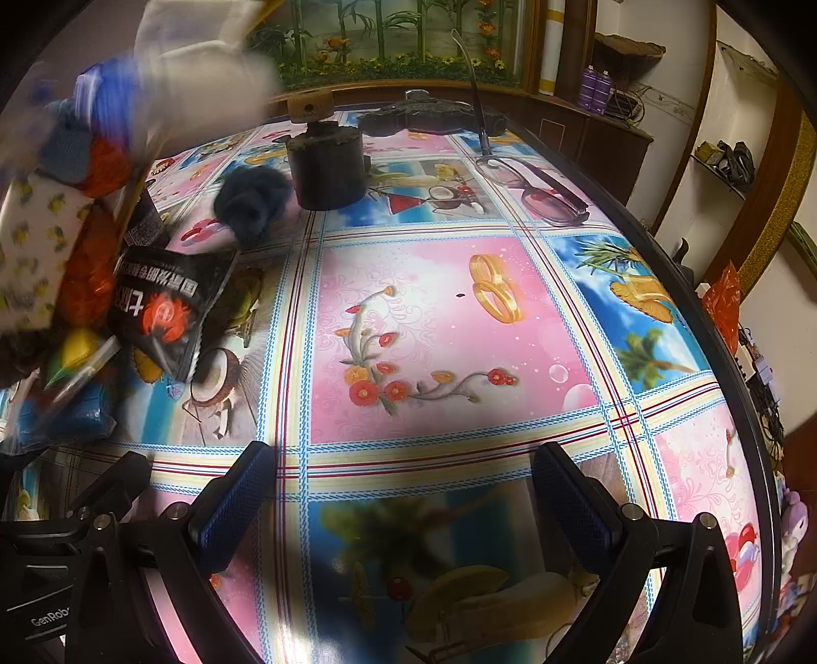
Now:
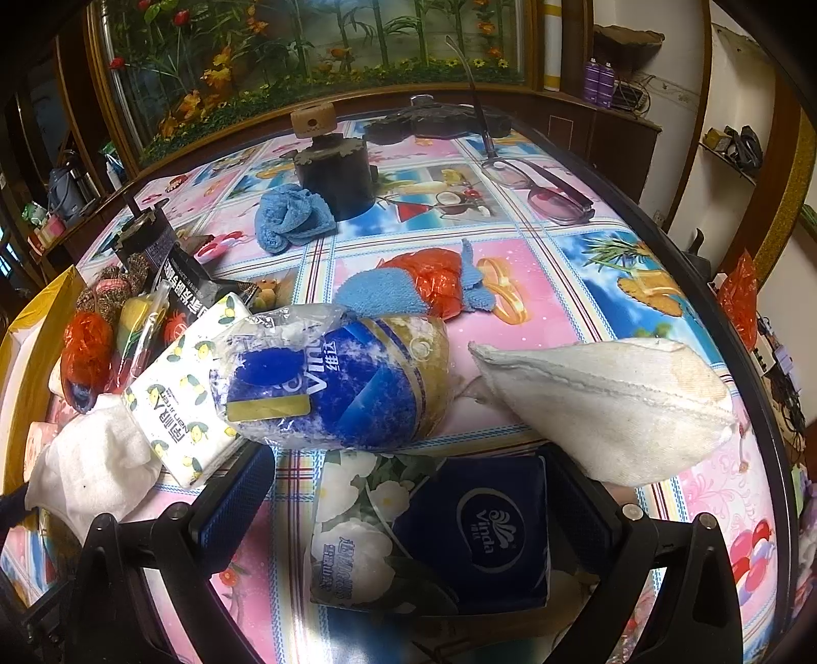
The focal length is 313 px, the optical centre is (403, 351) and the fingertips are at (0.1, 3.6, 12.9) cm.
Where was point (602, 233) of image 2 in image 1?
[595, 237]
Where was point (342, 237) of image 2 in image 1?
[332, 226]
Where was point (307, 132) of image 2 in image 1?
[303, 116]
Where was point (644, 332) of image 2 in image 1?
[636, 336]
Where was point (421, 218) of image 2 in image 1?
[413, 211]
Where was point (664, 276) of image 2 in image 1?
[655, 283]
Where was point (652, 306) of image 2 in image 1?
[644, 311]
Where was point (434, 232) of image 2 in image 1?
[426, 226]
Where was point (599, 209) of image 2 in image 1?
[593, 212]
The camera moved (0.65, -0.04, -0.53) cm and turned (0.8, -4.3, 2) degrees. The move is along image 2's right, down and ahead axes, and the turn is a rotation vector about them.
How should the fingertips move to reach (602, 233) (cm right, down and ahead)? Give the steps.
In image 1: (595, 237)
Lens distortion: too large to triangulate
Depth by eye ≈ 18.7 cm
Right of the camera ≈ 14.8 cm
Down from the camera ≈ -8.8 cm
From the fingertips = (right, down, depth) − fingertips = (14.8, -8.8, 18.7) − (0.1, 3.6, 12.9) = (14.7, -12.4, 5.8) cm
Between the fingers? no
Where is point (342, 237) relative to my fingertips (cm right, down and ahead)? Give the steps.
In image 1: (332, 226)
Lens distortion: too large to triangulate
Depth by eye ≈ 21.4 cm
Right of the camera ≈ -4.4 cm
Down from the camera ≈ -8.3 cm
From the fingertips = (right, down, depth) − fingertips = (-4.4, -8.3, 21.4) − (0.1, 3.6, 12.9) = (-4.5, -11.9, 8.5) cm
Between the fingers? no
